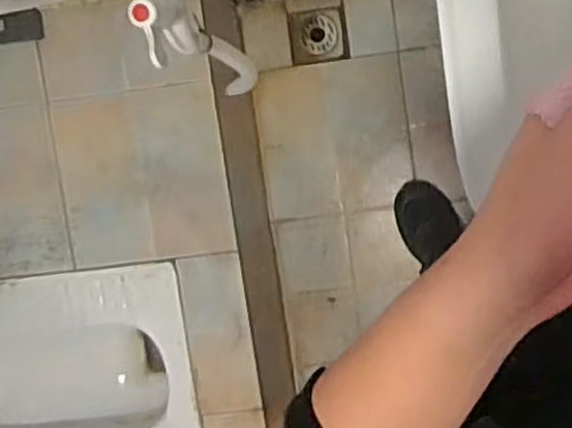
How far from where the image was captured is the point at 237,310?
132.3cm

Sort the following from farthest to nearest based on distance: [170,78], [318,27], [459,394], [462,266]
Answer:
[318,27]
[170,78]
[459,394]
[462,266]

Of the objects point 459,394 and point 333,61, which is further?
point 333,61

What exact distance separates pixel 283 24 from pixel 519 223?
1184 mm

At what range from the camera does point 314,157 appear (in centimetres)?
144.6

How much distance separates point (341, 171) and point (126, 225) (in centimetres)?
40.5

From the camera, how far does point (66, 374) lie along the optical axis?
1547mm

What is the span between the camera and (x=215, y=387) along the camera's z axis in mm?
1342

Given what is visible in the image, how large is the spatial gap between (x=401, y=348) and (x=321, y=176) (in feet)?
3.690

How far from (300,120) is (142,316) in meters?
0.460

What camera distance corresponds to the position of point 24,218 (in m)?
1.397

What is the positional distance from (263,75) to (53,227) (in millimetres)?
464

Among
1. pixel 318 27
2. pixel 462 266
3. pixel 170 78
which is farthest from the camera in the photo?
pixel 318 27

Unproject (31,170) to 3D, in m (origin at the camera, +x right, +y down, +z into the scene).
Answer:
(-0.435, -0.082, 1.367)

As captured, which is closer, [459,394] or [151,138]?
[459,394]

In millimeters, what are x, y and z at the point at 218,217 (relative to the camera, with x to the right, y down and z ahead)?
(-112, 4, 1310)

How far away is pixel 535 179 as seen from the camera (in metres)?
0.278

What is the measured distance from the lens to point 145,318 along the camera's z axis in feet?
4.534

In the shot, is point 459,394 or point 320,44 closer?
point 459,394

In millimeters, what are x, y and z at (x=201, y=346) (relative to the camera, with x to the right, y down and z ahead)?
(-141, 228, 1350)

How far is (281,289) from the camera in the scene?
1.494 metres

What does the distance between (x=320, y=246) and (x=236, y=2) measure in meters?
0.497

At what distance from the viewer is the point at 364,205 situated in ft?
4.790
